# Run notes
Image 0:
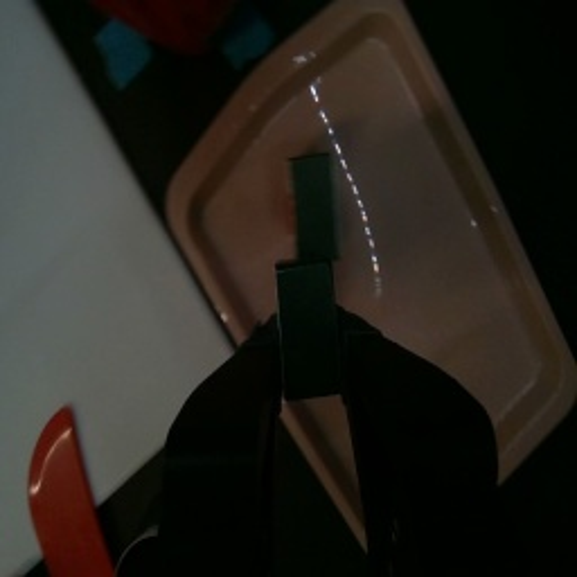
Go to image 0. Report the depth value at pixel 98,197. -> 20.0cm.
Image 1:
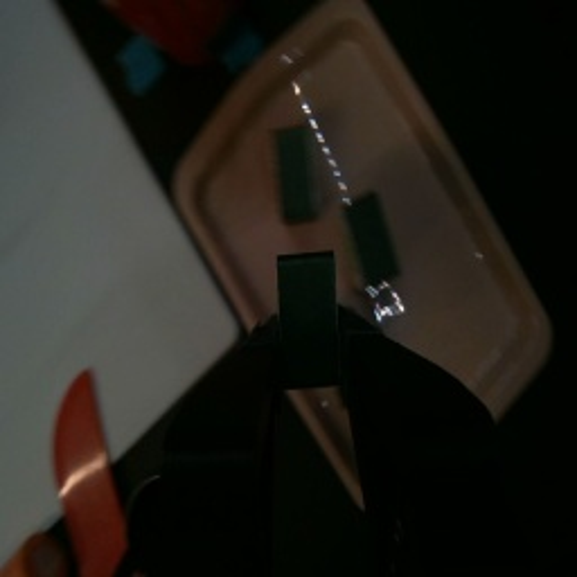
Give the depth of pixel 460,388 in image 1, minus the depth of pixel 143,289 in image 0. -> -12.5cm.
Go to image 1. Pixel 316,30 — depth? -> 22.3cm.
